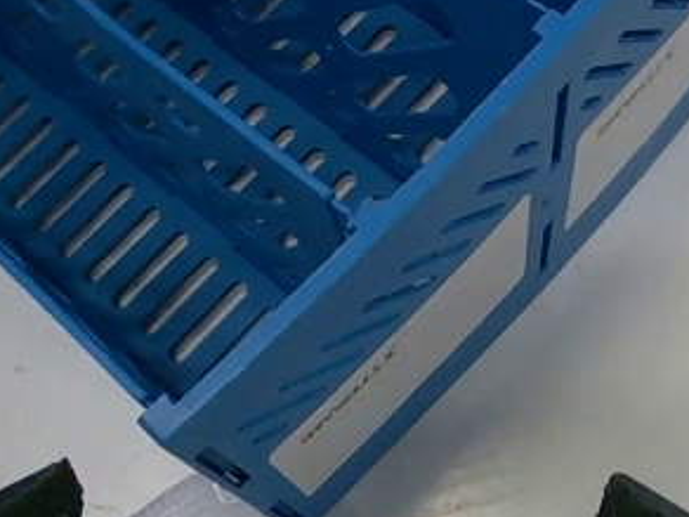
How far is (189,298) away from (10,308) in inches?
2.56

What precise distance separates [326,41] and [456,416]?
0.378 ft

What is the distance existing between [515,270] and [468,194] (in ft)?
0.228

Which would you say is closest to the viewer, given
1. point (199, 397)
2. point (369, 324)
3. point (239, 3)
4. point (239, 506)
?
point (199, 397)

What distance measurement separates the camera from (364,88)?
284mm

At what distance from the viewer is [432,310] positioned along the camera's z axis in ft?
0.713

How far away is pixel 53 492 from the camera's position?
13.8 centimetres

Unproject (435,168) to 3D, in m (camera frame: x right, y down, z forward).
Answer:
(0.017, -0.016, 0.171)

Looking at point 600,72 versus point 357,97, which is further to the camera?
point 357,97

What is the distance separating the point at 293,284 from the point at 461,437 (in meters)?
0.070

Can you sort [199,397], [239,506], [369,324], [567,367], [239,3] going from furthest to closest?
1. [239,3]
2. [567,367]
3. [239,506]
4. [369,324]
5. [199,397]

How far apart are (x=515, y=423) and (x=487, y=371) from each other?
18mm

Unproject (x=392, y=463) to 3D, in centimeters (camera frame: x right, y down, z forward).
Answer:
(1.5, 6.2, 27.4)

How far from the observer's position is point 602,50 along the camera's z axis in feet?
0.642

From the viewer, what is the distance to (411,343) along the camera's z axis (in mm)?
221

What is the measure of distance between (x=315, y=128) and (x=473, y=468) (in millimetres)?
125

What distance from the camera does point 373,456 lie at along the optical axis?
0.268 m

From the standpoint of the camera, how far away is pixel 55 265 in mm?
311

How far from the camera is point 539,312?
0.287m

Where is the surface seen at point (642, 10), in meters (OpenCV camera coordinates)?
(0.063, -0.052, 0.200)

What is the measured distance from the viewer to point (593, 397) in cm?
27.4

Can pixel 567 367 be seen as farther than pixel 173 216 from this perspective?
No

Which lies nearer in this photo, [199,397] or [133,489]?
[199,397]
